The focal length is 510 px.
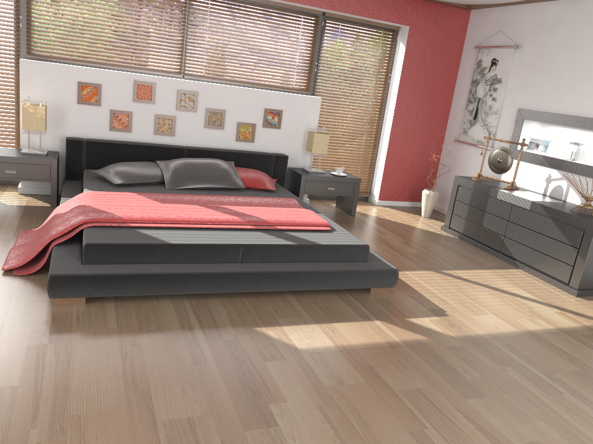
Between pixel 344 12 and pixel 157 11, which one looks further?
pixel 344 12

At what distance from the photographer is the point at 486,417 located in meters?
2.30

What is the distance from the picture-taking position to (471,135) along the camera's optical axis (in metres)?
5.97

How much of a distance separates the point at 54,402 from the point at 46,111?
3240mm

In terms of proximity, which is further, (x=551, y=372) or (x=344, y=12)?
(x=344, y=12)

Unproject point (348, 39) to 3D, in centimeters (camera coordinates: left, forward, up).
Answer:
(-59, 584, 208)

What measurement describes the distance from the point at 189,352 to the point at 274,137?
339 cm

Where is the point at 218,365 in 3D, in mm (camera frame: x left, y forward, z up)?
(370, 2421, -676)

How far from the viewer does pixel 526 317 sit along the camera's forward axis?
3493mm

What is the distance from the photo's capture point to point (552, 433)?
225 centimetres

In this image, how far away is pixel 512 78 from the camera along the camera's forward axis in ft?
17.8

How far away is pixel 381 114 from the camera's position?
6213mm

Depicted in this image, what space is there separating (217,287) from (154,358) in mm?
731

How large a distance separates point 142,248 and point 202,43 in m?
2.99

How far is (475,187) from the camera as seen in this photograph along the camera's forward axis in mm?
5125

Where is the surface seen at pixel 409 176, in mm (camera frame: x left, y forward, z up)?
(-1414, 6415, 568)

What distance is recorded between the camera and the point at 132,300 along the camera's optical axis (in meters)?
2.95

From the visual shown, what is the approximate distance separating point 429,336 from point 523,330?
0.72 meters

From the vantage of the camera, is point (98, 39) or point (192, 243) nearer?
point (192, 243)

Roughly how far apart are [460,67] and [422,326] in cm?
415

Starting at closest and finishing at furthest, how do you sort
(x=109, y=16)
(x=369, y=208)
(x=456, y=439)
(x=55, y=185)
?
(x=456, y=439) < (x=55, y=185) < (x=109, y=16) < (x=369, y=208)

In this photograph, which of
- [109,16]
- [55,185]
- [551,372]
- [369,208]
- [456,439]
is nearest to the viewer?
[456,439]

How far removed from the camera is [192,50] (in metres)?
5.20
